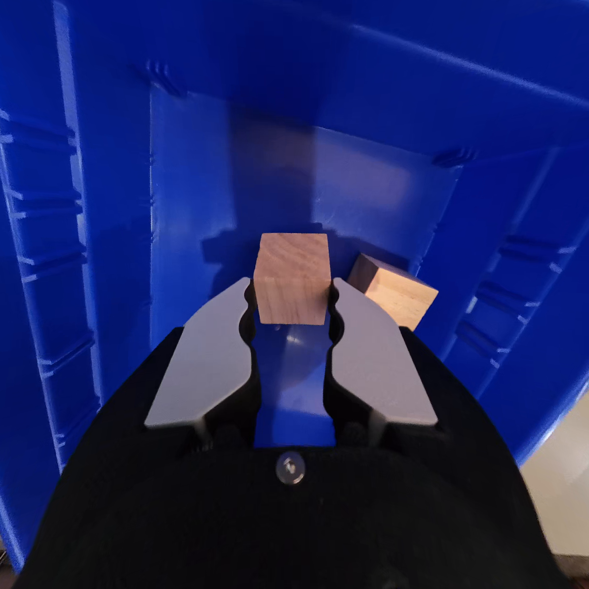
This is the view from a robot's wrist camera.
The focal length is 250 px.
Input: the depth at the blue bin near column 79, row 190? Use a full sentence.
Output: Measured from the camera, the blue bin near column 79, row 190 is 10.5 cm away.
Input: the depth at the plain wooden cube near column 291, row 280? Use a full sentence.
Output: Measured from the camera, the plain wooden cube near column 291, row 280 is 11.8 cm away.
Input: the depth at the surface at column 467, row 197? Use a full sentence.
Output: Measured from the camera, the surface at column 467, row 197 is 14.3 cm away.
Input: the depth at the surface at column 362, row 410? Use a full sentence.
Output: Measured from the camera, the surface at column 362, row 410 is 6.6 cm away.
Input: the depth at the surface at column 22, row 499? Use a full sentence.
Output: Measured from the camera, the surface at column 22, row 499 is 11.5 cm away.
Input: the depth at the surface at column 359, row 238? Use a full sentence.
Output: Measured from the camera, the surface at column 359, row 238 is 16.6 cm away.
